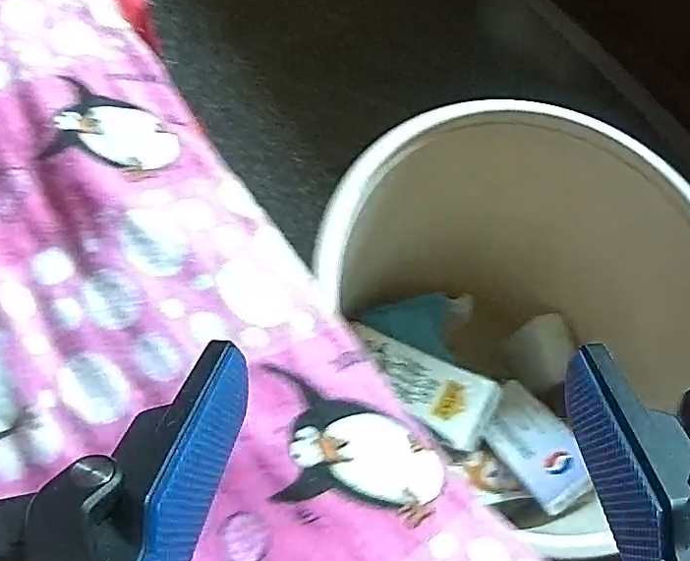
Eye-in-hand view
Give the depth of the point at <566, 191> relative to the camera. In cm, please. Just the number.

40.6

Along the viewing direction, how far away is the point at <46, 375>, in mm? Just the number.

171

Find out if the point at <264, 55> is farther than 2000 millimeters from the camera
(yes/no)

No.

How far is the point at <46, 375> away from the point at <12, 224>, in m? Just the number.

0.057

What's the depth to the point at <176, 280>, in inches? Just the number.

7.5

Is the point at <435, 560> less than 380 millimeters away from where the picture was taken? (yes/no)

Yes.

